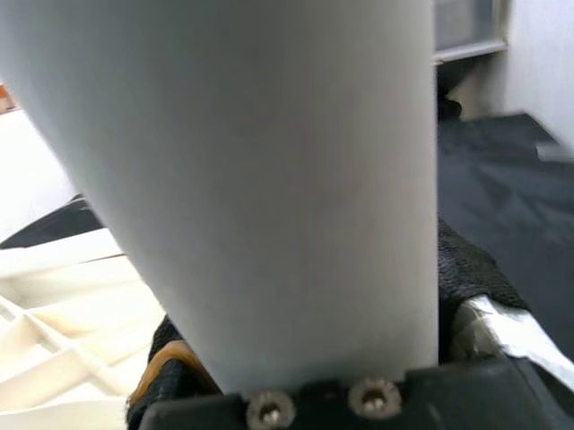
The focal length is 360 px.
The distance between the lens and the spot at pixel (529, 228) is 36.9 cm.
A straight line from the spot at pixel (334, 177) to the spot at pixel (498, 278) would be 4.1 cm long.
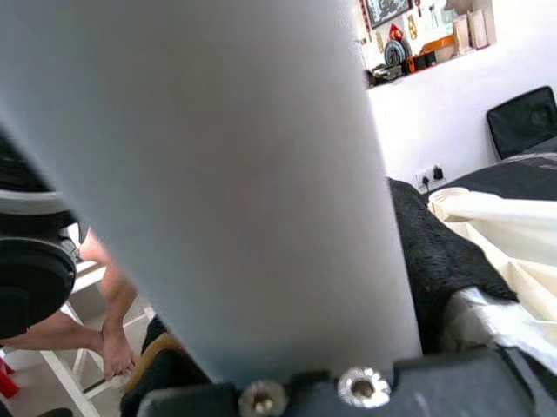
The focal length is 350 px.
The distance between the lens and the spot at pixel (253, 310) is 6.1 cm.
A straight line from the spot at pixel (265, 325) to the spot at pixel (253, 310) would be 0.4 cm long.
